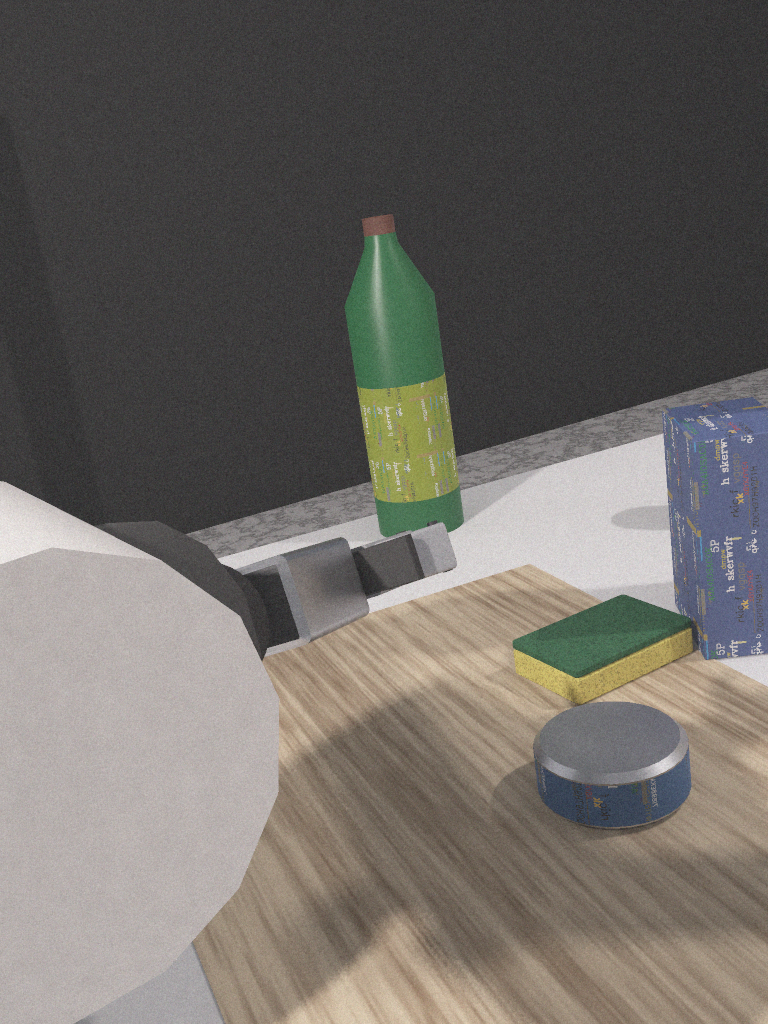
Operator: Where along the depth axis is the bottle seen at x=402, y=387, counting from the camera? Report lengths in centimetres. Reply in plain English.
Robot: The estimated depth of the bottle seen at x=402, y=387 from the camera is 101.1cm.
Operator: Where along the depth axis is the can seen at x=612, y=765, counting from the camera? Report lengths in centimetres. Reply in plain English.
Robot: The estimated depth of the can seen at x=612, y=765 from the camera is 56.3cm.
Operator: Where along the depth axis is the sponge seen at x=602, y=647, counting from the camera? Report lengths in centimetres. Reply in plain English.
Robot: The estimated depth of the sponge seen at x=602, y=647 from the camera is 71.4cm.
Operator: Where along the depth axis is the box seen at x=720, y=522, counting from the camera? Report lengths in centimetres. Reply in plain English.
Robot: The estimated depth of the box seen at x=720, y=522 from the camera is 69.9cm.
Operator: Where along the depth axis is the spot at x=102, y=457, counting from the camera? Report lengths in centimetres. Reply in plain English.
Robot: The estimated depth of the spot at x=102, y=457 from the camera is 326.7cm.
